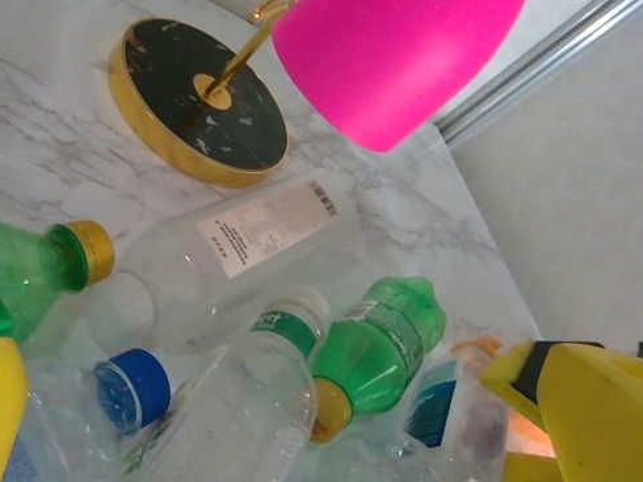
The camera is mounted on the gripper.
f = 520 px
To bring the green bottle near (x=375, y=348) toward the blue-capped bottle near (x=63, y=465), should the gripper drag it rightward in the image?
no

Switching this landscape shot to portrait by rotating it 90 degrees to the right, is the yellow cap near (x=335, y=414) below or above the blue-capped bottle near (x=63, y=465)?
below

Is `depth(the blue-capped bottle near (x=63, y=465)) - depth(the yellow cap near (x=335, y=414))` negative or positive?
negative

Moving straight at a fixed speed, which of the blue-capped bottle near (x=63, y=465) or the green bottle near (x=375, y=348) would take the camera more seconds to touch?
the green bottle

